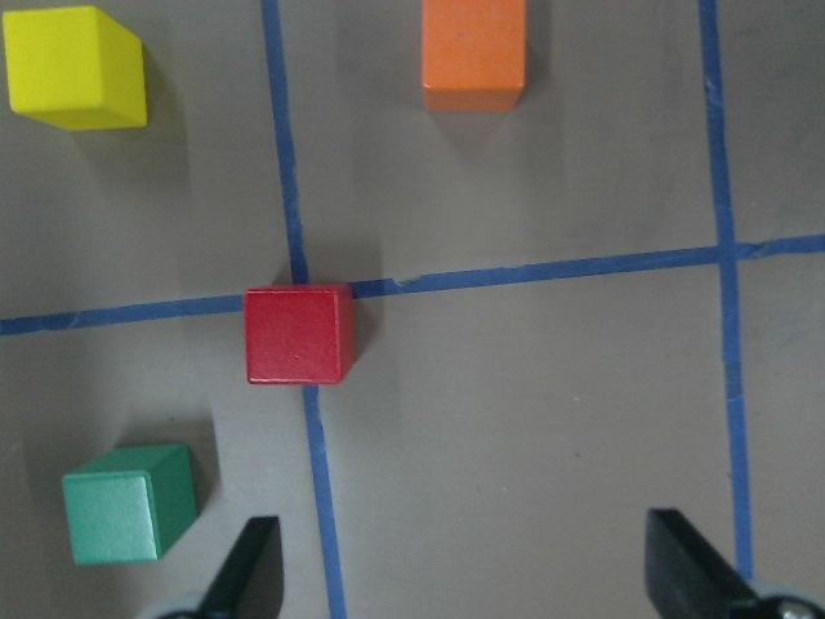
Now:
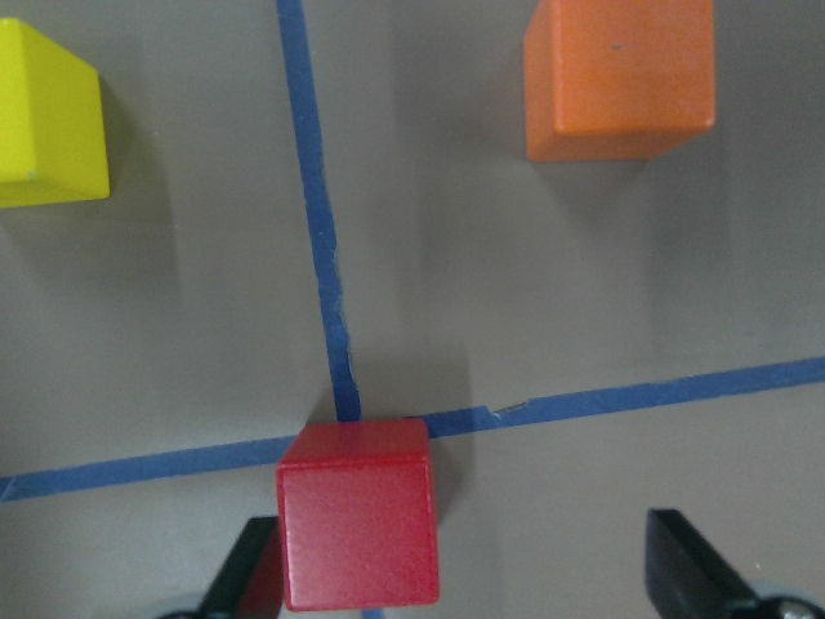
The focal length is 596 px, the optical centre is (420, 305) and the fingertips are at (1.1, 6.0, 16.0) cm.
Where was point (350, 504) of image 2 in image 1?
[288, 318]
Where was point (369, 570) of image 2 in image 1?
[298, 360]
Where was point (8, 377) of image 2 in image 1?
[76, 245]
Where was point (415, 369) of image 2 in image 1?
[345, 251]
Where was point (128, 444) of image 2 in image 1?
[154, 293]
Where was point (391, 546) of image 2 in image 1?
[313, 345]
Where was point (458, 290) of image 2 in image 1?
[376, 199]
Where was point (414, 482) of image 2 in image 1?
[327, 306]
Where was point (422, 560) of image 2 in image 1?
[332, 355]
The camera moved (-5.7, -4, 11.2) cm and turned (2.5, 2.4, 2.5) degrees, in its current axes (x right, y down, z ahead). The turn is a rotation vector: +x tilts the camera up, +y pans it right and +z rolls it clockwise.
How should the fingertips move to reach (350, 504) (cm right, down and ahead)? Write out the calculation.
In image 1: (288, 318)
Lens distortion: small
With the camera's turn undone = (288, 318) rotated by (-2.5, -2.4, -2.5) degrees = (263, 351)
Disparity in y = 351 - 504 = -153 px
Pixels from centre = 351 - 305 = 46 px
Depth = (focal length * move down - pixels from centre * move ahead) / disparity = (596 * (-4) - 46 * 11.2) / (-153) = (-2384 - 515.2) / (-153) = -2899.2 / (-153) = 18.9 cm
Right of the camera = (x - centre x) * depth / focal length = (350 - 420) * 18.9 / 596 = -2.2 cm
Down from the camera = (y - centre y) * depth / focal length = (504 - 305) * 18.9 / 596 = 6.3 cm
From the fingertips = (right, down, depth) - fingertips = (-2.2, 6.3, 18.9) - (1.1, 6.0, 16.0) = (-3.3, 0.3, 2.9) cm
Is that point where the fingertips would close? no
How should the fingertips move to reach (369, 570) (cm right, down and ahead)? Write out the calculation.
In image 1: (298, 360)
Lens distortion: small
With the camera's turn undone = (298, 360) rotated by (-2.5, -2.4, -2.5) degrees = (274, 393)
Disparity in y = 393 - 570 = -177 px
Pixels from centre = 393 - 305 = 88 px
Depth = (focal length * move down - pixels from centre * move ahead) / disparity = (596 * (-4) - 88 * 11.2) / (-177) = (-2384 - 985.6) / (-177) = -3369.6 / (-177) = 19.0 cm
Right of the camera = (x - centre x) * depth / focal length = (369 - 420) * 19.0 / 596 = -1.6 cm
Down from the camera = (y - centre y) * depth / focal length = (570 - 305) * 19.0 / 596 = 8.4 cm
From the fingertips = (right, down, depth) - fingertips = (-1.6, 8.4, 19.0) - (1.1, 6.0, 16.0) = (-2.7, 2.4, 3.0) cm
Is that point where the fingertips would close? no
